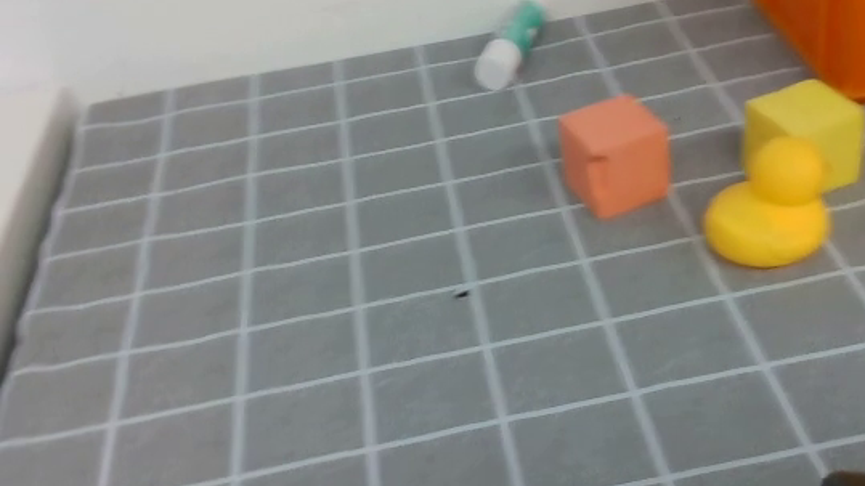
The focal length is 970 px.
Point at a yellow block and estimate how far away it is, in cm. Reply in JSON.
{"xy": [811, 109], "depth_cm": 40.6}
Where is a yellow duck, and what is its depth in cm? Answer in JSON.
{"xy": [767, 220], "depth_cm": 37.9}
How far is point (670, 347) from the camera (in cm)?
36.4
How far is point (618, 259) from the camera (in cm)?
40.6
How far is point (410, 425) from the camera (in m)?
0.352
